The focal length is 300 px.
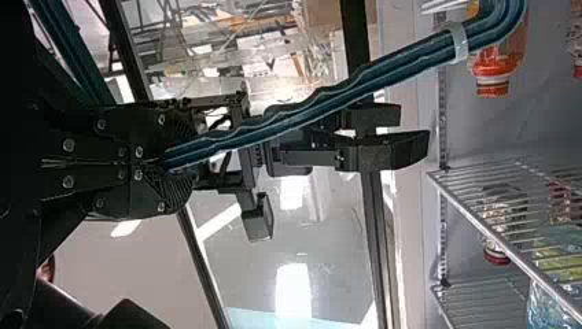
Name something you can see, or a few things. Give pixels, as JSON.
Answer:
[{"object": "basket handle", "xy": [309, 114]}]

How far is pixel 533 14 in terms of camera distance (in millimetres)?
509
